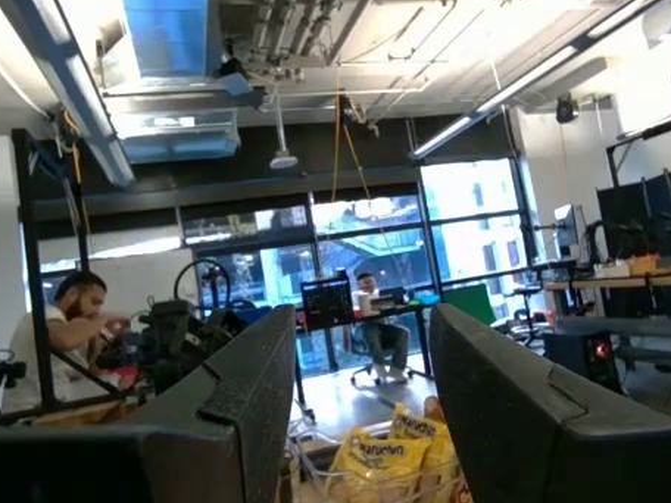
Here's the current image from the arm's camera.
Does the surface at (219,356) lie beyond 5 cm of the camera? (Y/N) Y
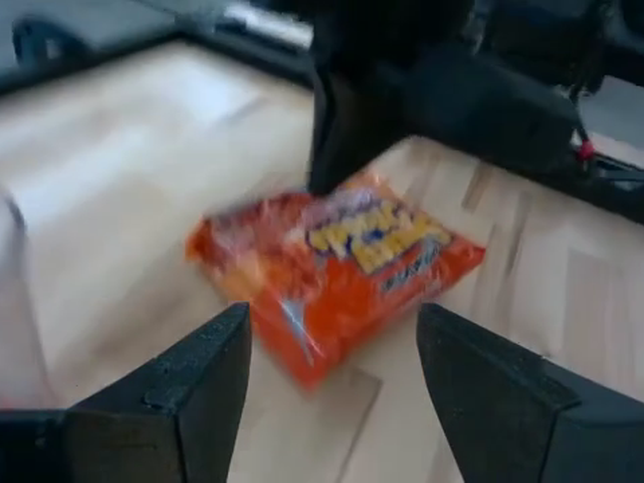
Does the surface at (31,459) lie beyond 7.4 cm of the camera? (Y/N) N
